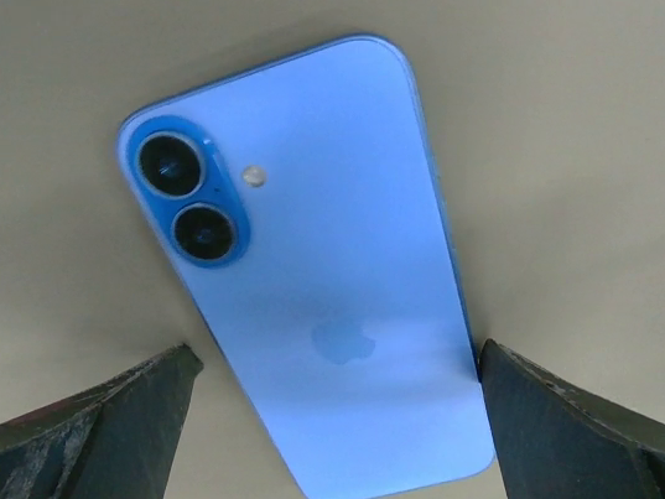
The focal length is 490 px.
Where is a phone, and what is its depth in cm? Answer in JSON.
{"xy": [282, 177], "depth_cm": 11.7}
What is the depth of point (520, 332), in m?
0.15
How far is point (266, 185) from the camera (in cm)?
11.8
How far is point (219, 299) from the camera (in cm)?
13.4
